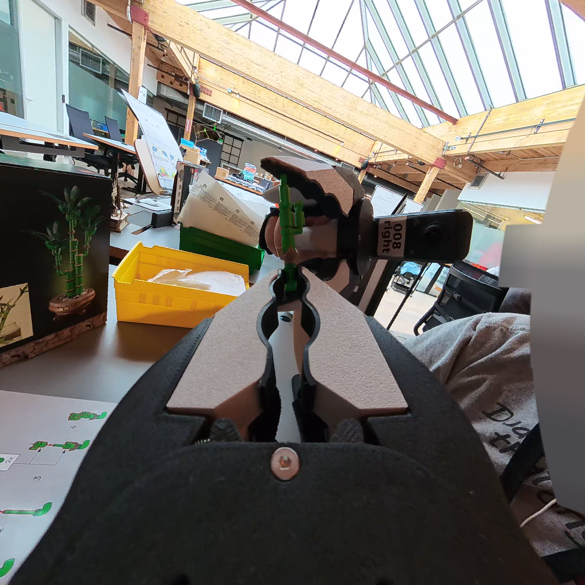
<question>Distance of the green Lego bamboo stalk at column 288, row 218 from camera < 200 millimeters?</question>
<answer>yes</answer>
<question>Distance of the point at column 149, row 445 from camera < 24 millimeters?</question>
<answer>no</answer>
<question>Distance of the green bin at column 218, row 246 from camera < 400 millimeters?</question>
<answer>no</answer>
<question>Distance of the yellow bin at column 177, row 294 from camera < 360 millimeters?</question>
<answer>no</answer>
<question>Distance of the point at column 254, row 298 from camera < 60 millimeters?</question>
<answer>no</answer>
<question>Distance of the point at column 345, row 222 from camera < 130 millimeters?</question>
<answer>no</answer>
